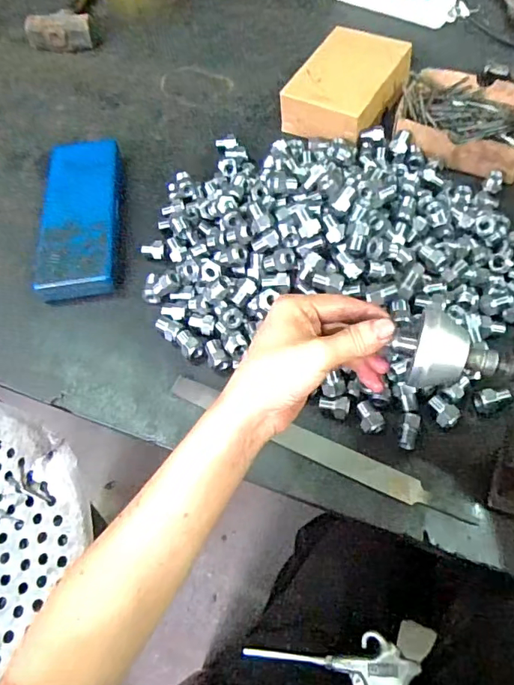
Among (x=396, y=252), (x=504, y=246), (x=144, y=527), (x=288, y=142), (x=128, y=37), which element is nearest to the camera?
(x=144, y=527)

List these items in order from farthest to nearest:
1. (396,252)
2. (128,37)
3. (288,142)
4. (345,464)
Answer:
(128,37) > (288,142) > (396,252) > (345,464)

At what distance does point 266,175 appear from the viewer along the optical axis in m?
0.54

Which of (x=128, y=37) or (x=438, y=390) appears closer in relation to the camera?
(x=438, y=390)

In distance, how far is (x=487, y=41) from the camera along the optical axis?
76.0 centimetres

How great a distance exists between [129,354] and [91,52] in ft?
2.02

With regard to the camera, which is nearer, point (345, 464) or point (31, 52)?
point (345, 464)

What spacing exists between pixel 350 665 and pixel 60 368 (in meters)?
0.41

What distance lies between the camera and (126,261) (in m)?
0.57

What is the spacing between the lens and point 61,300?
55.3 centimetres

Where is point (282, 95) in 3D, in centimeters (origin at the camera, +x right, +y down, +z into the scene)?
(3.5, -33.1, 65.2)

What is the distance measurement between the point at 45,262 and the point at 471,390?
1.577ft

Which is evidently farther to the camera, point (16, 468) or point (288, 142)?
point (288, 142)

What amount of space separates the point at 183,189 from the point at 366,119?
0.26 m

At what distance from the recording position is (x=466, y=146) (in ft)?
1.95

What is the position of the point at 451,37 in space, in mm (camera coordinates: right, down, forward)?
(315, -494, 789)

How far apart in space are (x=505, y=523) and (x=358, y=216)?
31.1 cm

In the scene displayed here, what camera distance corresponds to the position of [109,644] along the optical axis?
0.28m

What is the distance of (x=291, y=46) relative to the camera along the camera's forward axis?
2.650 feet

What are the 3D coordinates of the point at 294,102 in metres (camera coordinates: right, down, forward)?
(0.050, -0.323, 0.654)

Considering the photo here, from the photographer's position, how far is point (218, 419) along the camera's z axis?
30.6cm

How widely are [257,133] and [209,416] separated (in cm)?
53.0

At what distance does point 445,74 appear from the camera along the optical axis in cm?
65.4
